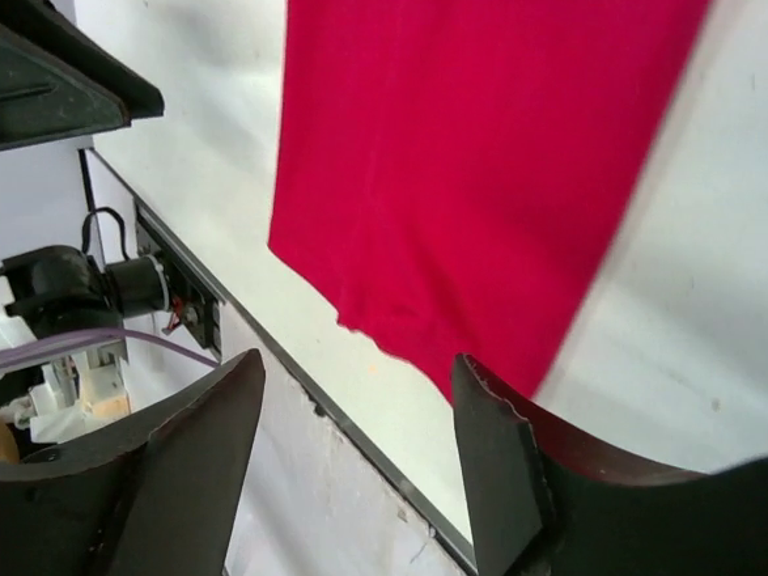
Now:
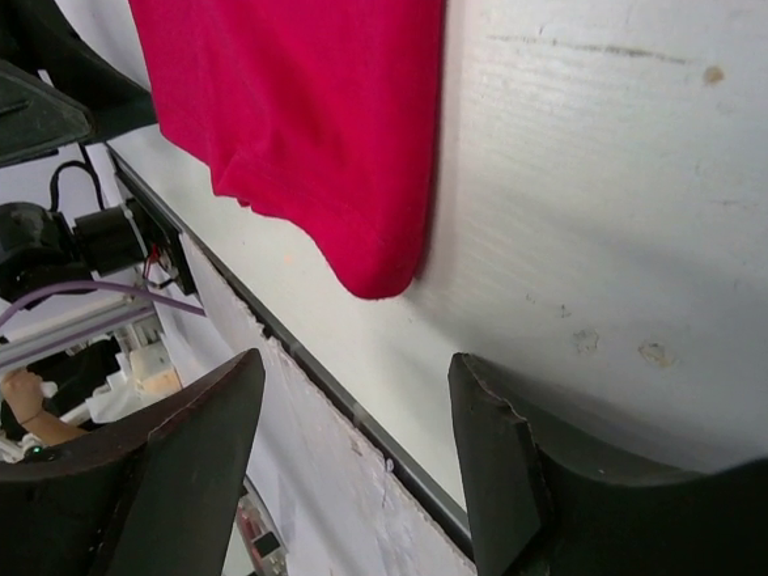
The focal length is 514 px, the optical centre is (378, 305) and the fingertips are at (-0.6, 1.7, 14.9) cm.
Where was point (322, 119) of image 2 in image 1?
[467, 325]
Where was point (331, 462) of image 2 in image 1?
[359, 521]
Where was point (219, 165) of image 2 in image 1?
[352, 311]
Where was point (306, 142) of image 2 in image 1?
[453, 335]
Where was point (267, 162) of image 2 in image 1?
[417, 336]
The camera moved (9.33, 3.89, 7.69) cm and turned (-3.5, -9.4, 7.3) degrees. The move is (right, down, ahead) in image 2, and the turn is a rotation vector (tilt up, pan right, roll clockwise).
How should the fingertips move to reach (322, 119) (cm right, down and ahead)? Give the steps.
In image 1: (467, 325)
Lens distortion: small
Corrected for the turn = (467, 325) rotated by (3.5, 9.4, -7.3) degrees = (557, 276)
Shift in x = 557 - 322 = 235 px
Pixels from centre = 557 - 378 = 179 px
Depth = (focal length · move right - pixels from centre · move ahead) / shift = (514 · 9.33 - 179 · 7.69) / 235 = (4795.62 - 1376.51) / 235 = 3419.11 / 235 = 14.5 cm
Right of the camera = (x - centre x) · depth / focal length = (322 - 378) · 14.5 / 514 = -1.6 cm
Down from the camera = (y - centre y) · depth / focal length = (119 - 305) · 14.5 / 514 = -5.2 cm
Offset = (right, down, depth) - fingertips = (-1.6, -5.2, 14.5) - (-0.6, 1.7, 14.9) = (-1.0, -6.9, -0.4) cm
Would the fingertips close on that exact spot? no
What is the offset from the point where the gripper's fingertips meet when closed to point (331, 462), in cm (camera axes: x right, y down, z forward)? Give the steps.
In image 1: (359, 521)
Lens distortion: small
Corrected for the turn = (359, 521) rotated by (3.5, 9.4, -7.3) degrees = (468, 483)
Shift in x = 468 - 331 = 137 px
Pixels from centre = 468 - 378 = 90 px
Depth = (focal length · move right - pixels from centre · move ahead) / shift = (514 · 9.33 - 90 · 7.69) / 137 = (4795.62 - 692.1) / 137 = 4103.52 / 137 = 30.0 cm
Right of the camera = (x - centre x) · depth / focal length = (331 - 378) · 30.0 / 514 = -2.7 cm
Down from the camera = (y - centre y) · depth / focal length = (462 - 305) · 30.0 / 514 = 9.2 cm
Offset = (right, down, depth) - fingertips = (-2.7, 9.2, 30.0) - (-0.6, 1.7, 14.9) = (-2.1, 7.5, 15.1) cm
Would the fingertips close on that exact spot? no
